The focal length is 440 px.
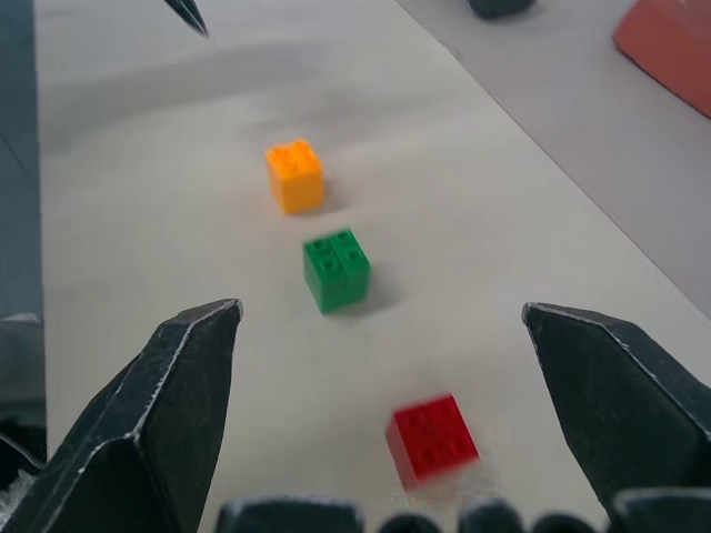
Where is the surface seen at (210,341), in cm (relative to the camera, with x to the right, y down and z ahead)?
(-2.6, 1.4, 8.1)

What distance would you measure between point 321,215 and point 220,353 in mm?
228

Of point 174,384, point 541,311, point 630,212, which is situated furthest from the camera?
point 630,212

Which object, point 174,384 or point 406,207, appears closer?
point 174,384

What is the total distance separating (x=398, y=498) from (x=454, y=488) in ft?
0.090

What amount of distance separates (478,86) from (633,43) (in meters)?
0.187

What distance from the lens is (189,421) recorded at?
0.069 metres

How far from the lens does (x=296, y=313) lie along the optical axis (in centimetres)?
26.5

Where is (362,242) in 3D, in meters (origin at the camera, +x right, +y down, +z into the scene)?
(0.007, -0.017, 0.297)

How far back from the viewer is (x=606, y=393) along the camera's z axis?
74 mm

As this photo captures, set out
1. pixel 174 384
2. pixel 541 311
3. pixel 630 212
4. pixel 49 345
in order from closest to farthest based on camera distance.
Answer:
pixel 174 384
pixel 541 311
pixel 49 345
pixel 630 212

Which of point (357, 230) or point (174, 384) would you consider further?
point (357, 230)

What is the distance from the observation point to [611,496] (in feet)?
0.241

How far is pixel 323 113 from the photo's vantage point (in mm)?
374

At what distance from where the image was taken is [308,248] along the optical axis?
0.835ft

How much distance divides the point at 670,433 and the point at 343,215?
26.1cm

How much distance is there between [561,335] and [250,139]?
1.025 ft

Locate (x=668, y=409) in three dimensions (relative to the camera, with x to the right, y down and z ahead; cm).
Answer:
(4.4, 2.0, 6.1)

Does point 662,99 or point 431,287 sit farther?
point 662,99

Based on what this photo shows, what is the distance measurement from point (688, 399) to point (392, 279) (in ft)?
0.731

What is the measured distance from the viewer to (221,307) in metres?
0.094

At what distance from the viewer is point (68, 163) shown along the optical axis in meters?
0.331

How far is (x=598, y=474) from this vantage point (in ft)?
0.252
